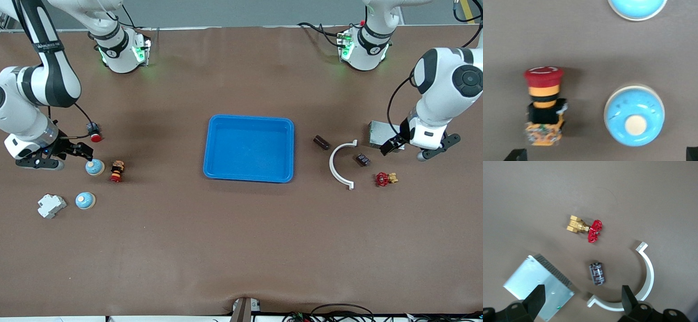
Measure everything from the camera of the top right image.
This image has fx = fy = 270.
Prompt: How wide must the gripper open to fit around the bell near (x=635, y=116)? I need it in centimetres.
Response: 6.0 cm

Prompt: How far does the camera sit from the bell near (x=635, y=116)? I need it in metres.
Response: 0.260 m

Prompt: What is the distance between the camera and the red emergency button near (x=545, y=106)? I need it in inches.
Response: 10.7 in

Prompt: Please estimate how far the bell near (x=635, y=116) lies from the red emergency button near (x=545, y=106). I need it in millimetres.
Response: 92 mm

